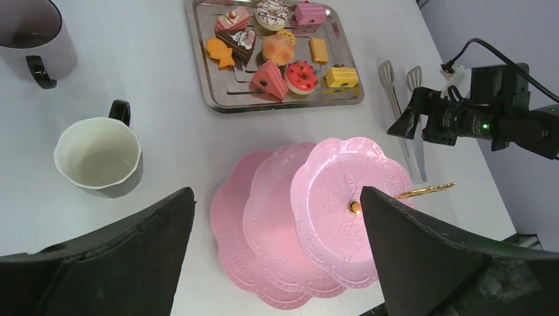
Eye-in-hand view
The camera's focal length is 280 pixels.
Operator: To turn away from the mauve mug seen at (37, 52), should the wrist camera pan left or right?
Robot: Right.
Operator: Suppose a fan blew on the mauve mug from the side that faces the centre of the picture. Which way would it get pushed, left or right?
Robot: Left.
